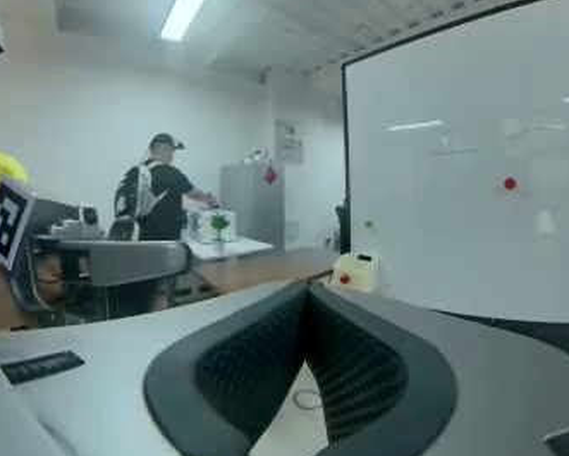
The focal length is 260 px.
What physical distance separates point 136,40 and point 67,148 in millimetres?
1499

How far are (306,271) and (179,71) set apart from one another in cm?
281.5

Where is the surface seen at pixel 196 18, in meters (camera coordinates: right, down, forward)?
(-1.045, -2.205, 2.167)

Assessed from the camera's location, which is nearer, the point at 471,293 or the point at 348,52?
the point at 471,293

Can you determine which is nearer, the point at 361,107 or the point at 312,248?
the point at 361,107

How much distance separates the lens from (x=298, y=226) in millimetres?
4028

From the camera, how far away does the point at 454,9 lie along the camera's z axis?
173.3 cm

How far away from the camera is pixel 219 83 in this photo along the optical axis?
307.6cm

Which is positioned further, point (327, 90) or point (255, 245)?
point (327, 90)

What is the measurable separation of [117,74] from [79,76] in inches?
16.80

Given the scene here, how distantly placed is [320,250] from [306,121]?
8.120 ft

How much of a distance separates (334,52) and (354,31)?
1.795 ft

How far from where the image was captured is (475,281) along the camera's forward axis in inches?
27.21

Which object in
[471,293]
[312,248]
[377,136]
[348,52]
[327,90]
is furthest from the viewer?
[327,90]

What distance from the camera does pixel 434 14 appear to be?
6.154 ft

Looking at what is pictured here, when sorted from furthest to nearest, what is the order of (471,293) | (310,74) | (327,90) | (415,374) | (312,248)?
(327,90) > (310,74) > (312,248) > (471,293) > (415,374)

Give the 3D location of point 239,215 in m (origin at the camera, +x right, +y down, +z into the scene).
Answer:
(-0.507, -0.127, 2.989)

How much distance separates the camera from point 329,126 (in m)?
4.220

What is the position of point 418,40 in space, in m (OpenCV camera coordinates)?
(0.478, -0.635, 0.675)

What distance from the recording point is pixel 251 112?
341.6 cm

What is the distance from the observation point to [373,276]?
92.6 centimetres

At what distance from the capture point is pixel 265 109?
11.577 ft

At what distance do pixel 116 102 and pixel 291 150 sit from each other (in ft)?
8.043
